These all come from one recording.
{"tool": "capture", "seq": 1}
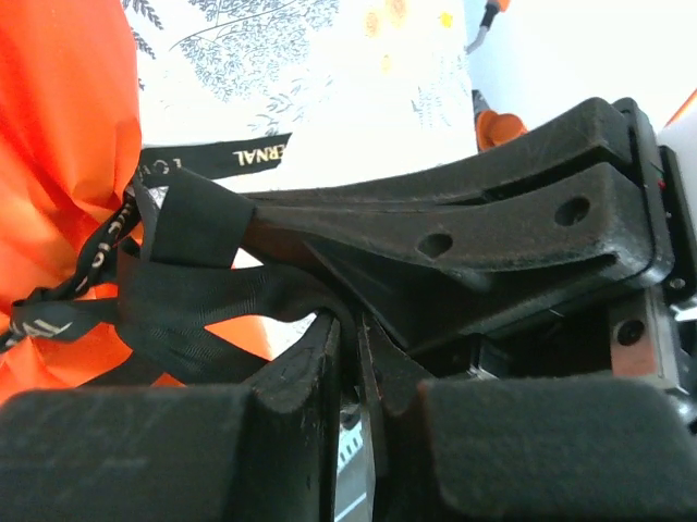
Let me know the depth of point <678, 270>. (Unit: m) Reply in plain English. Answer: Point <678, 270> is at a depth of 0.091 m.
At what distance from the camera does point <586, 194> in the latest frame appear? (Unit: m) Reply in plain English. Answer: From where the picture was taken, point <586, 194> in the latest frame is about 0.089 m away.
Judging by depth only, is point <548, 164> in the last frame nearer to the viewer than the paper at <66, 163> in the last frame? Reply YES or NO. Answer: YES.
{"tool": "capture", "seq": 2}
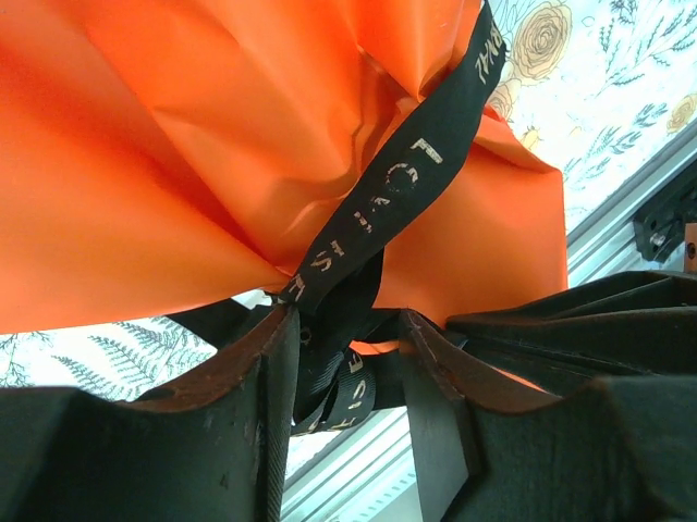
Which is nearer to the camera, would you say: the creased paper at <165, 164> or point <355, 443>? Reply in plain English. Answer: Of the creased paper at <165, 164> and point <355, 443>, nearest the camera position is the creased paper at <165, 164>.
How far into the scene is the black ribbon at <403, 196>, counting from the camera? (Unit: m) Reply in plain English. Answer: The camera sees the black ribbon at <403, 196> at a depth of 0.132 m.
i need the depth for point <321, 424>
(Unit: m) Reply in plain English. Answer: From the lens, point <321, 424> is about 0.151 m away.
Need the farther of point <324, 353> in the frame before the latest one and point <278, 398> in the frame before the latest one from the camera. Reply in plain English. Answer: Between point <324, 353> in the frame before the latest one and point <278, 398> in the frame before the latest one, the one lying at greater depth is point <324, 353> in the frame before the latest one.
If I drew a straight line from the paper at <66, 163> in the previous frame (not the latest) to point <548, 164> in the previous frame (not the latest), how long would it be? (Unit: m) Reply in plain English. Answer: A string stretched from the paper at <66, 163> in the previous frame (not the latest) to point <548, 164> in the previous frame (not the latest) would measure 0.174 m.
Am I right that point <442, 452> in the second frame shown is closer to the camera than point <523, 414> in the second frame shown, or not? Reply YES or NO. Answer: NO.
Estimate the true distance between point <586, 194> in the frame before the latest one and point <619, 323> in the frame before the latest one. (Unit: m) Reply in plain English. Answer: The 3D distance between point <586, 194> in the frame before the latest one and point <619, 323> in the frame before the latest one comes to 0.028 m.
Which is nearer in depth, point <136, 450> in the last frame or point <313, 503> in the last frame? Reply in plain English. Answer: Out of point <136, 450> in the last frame and point <313, 503> in the last frame, closest to the camera is point <136, 450> in the last frame.
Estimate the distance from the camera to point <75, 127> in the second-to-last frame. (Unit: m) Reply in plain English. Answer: The distance between the camera and point <75, 127> in the second-to-last frame comes out to 0.165 m.
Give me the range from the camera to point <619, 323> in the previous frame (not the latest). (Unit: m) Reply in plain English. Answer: Point <619, 323> in the previous frame (not the latest) has a depth from the camera of 0.090 m.
